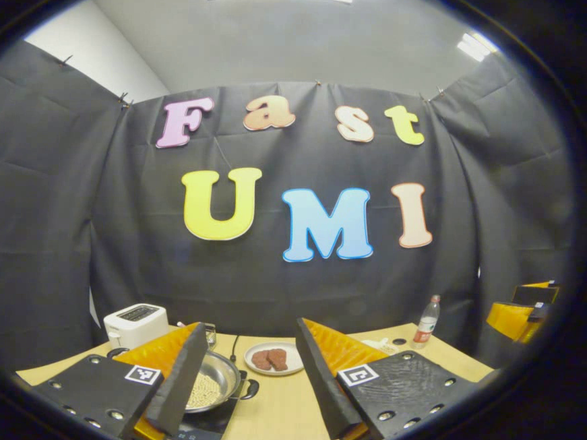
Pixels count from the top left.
Along the camera's viewing axis, pixel 278,245 is 847 mm out.
The distance from the camera to pixel 306,169 comes out to 915 mm.
Between pixel 427,156 and pixel 162,372, the distance is 1342 mm.
